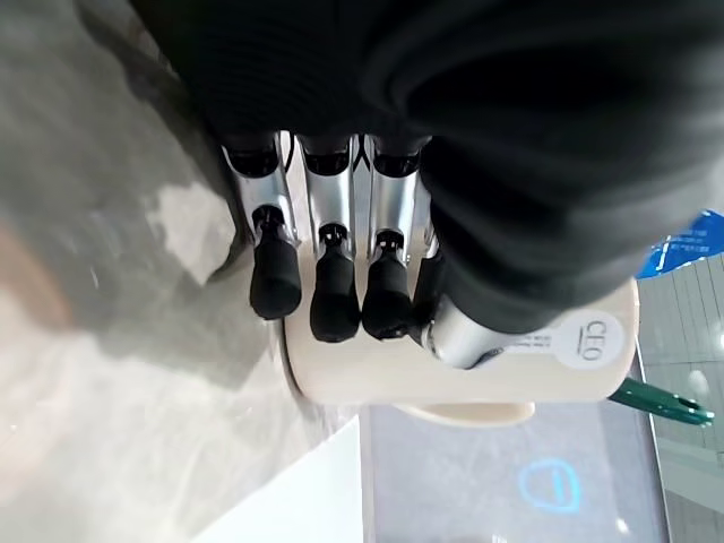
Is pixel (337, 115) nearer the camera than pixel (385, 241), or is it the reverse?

pixel (337, 115)

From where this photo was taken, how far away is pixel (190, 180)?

approx. 0.096 m

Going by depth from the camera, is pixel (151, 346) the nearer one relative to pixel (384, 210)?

yes

